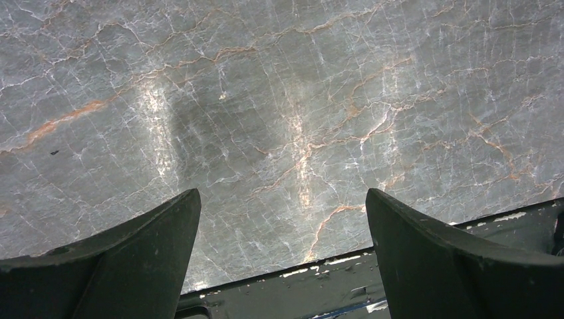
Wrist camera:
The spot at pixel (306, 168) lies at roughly 244 millimetres from the camera.
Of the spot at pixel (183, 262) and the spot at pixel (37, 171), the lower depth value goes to the spot at pixel (183, 262).
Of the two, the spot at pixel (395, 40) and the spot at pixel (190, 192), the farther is the spot at pixel (395, 40).
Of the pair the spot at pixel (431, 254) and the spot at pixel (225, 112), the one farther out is the spot at pixel (225, 112).
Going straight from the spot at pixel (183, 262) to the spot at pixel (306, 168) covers 139 millimetres.
